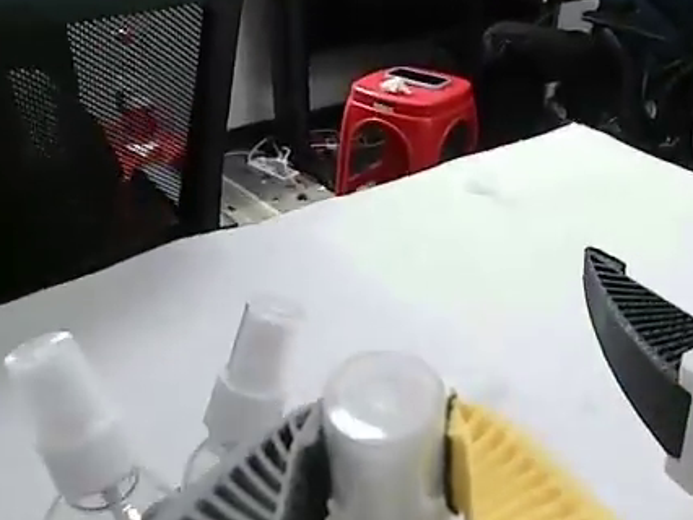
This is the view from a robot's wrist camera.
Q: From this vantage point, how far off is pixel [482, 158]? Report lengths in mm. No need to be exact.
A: Roughly 682 millimeters.
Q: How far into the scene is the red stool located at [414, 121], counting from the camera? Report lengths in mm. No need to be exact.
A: 1698 millimeters, roughly.
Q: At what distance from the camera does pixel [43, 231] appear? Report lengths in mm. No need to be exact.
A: That's 575 millimeters.
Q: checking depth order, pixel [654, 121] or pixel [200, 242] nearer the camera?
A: I'd say pixel [200, 242].
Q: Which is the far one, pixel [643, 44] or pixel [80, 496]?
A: I think pixel [643, 44].
